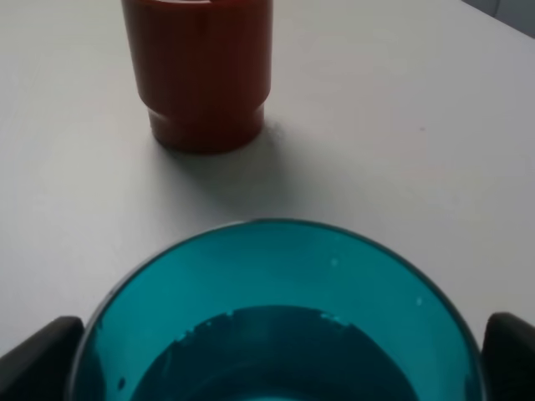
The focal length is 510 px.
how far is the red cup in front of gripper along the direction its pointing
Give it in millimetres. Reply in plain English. 149mm forward.
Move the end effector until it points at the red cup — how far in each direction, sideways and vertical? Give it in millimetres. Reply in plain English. Slide 30mm to the left and 46mm up.
